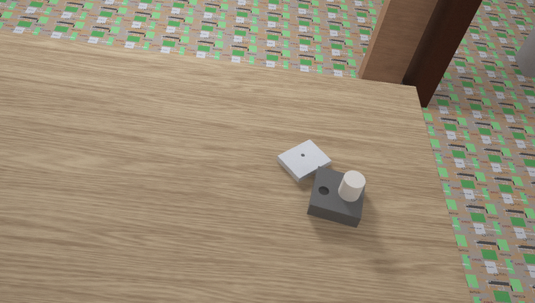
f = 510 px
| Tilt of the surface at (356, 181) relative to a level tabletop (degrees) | 0 |
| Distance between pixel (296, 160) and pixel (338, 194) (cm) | 10.4 |
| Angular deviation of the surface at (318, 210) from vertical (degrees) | 1 |
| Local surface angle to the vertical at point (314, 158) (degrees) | 90 |
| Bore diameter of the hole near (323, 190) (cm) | 1.8 |
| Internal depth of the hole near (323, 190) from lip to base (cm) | 0.7 |
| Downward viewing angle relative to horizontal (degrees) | 47 |
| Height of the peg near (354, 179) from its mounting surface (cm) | 3.7 |
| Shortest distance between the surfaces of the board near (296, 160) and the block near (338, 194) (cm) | 0.4 |
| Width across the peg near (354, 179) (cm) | 3.6 |
